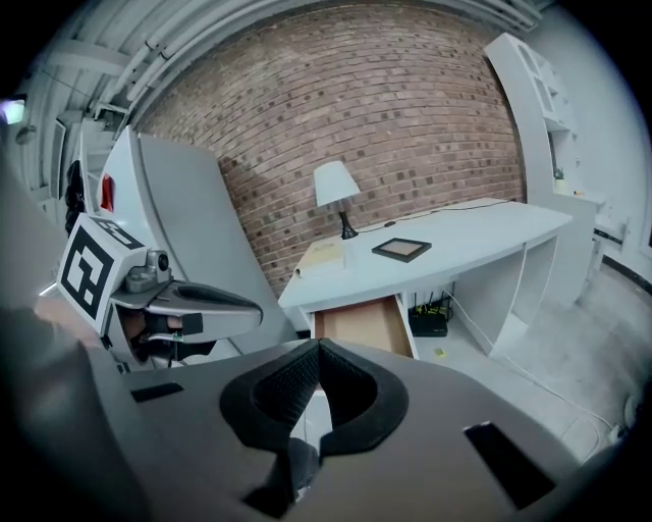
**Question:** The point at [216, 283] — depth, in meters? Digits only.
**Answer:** 0.581

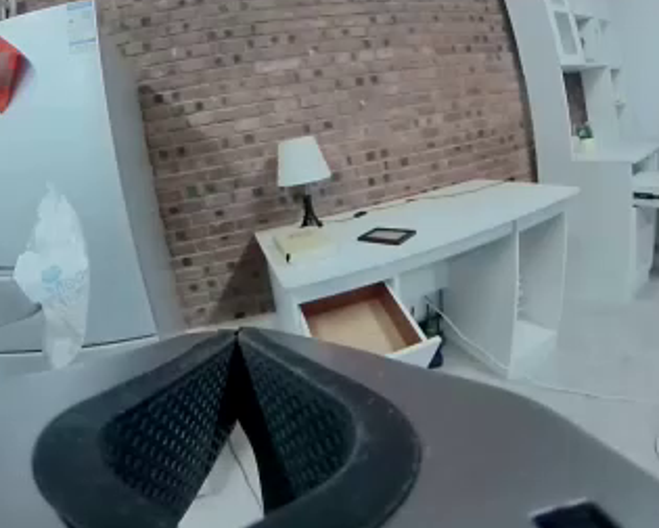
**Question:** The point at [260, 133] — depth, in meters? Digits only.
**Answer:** 1.218

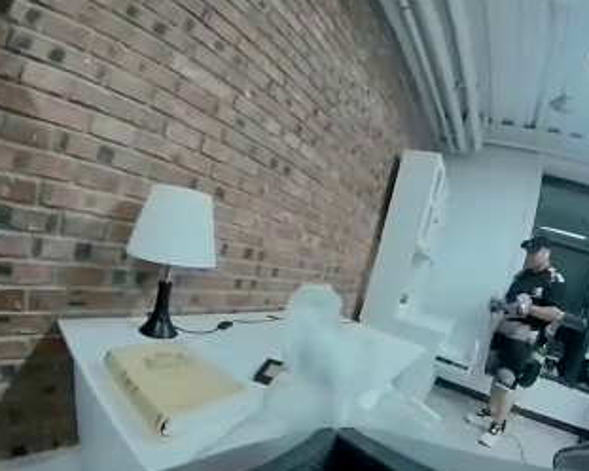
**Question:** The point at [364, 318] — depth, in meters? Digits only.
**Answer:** 1.866

